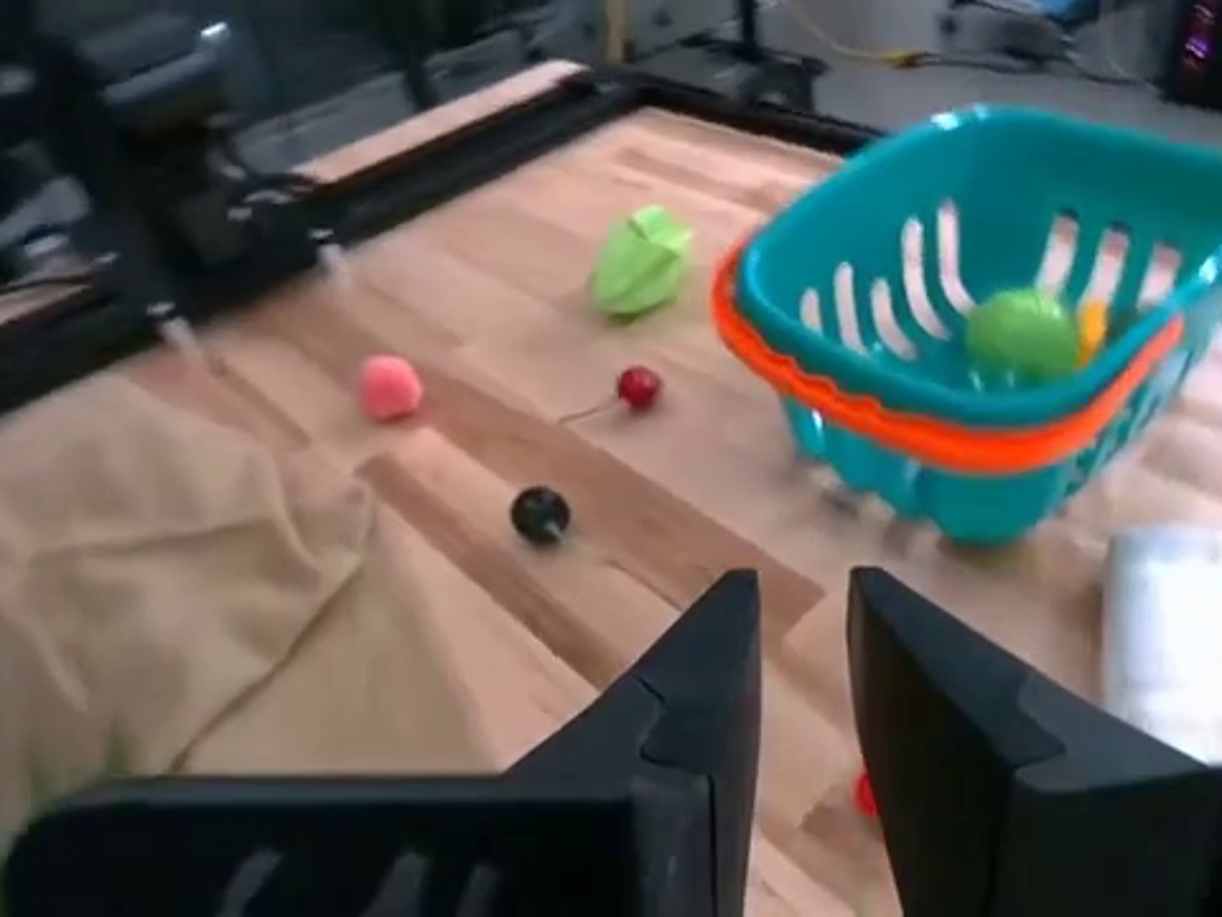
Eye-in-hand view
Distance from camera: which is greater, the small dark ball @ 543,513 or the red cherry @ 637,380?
The red cherry is farther.
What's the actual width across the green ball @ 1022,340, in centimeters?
roughly 4.9 centimeters
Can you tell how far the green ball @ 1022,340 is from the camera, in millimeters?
About 373 millimeters from the camera.
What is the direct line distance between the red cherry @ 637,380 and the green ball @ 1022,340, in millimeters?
It's about 181 millimeters.
